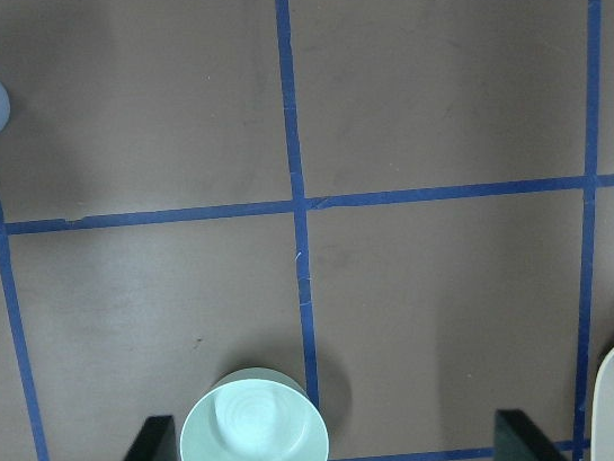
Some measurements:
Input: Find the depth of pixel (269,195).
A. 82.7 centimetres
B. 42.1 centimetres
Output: B
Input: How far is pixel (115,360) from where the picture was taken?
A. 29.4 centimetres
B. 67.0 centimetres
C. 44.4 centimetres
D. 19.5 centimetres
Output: C
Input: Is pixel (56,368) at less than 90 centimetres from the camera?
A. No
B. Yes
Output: B
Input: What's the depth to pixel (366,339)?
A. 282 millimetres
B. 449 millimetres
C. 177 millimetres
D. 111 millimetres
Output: B
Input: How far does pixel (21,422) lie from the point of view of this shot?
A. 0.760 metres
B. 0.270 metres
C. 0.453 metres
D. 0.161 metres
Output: C
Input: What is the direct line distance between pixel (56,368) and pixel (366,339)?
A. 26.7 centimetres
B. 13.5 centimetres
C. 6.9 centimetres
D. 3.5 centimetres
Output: A
